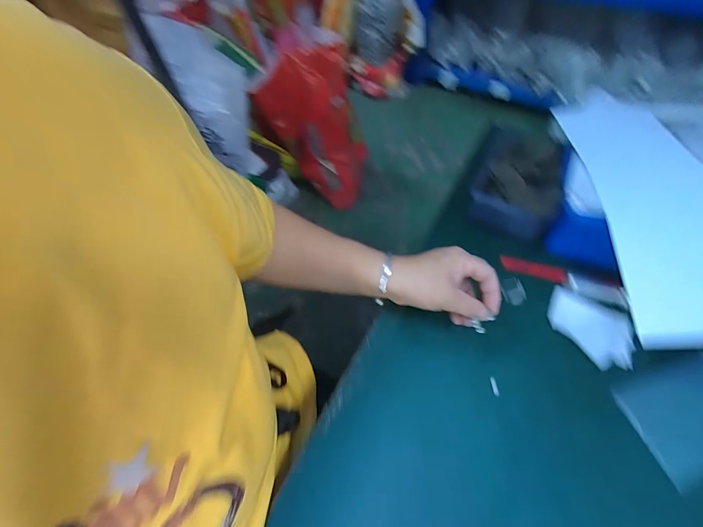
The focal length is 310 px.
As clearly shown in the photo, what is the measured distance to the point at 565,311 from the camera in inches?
14.16

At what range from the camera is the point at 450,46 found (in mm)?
1824

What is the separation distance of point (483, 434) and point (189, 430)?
0.299 meters

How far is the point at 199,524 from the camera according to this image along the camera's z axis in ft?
0.559

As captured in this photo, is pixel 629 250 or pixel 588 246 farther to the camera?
pixel 588 246

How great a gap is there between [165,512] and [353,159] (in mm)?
1341

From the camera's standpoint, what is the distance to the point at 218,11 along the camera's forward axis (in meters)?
1.215

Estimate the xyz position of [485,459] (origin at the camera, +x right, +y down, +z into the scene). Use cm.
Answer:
(13.8, 20.3, 32.4)

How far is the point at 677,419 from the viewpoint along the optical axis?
30.3 centimetres

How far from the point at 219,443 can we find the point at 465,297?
0.786 ft

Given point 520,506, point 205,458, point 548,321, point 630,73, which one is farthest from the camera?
point 630,73

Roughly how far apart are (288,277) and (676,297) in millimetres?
376

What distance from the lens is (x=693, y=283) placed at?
293 millimetres

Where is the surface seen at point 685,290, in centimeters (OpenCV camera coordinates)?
(31.2, 2.6, 29.4)

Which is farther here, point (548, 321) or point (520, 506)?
point (548, 321)

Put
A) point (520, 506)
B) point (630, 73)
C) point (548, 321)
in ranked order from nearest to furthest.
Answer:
1. point (520, 506)
2. point (548, 321)
3. point (630, 73)

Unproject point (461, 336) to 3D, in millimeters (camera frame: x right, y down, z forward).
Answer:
(123, 81, 352)

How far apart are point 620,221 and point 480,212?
14.3 cm

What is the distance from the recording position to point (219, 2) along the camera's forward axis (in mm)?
1186

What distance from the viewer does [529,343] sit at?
0.340m

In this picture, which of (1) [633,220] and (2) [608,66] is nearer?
(1) [633,220]

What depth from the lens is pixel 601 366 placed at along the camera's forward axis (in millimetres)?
329

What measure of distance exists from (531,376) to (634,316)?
4.34 inches
